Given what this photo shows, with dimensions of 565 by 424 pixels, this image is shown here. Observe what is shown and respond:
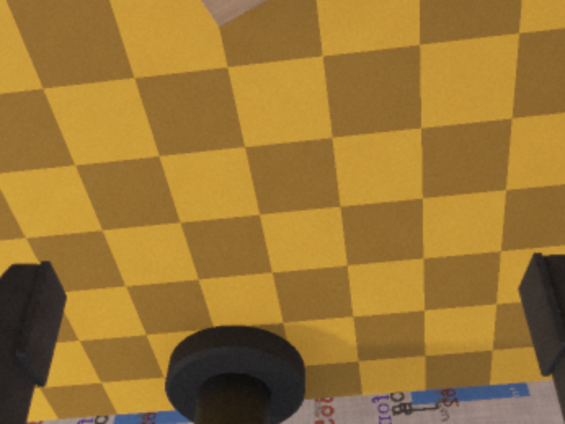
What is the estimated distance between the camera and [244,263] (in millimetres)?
385

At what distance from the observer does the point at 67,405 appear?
1.553 ft

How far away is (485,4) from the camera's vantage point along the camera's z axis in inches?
11.29

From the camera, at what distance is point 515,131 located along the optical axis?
32.6 cm

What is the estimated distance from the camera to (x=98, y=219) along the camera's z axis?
36.7 centimetres

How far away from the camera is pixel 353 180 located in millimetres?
346

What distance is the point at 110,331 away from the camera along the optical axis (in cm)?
42.4

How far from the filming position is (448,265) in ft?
1.254

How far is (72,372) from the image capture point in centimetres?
45.0
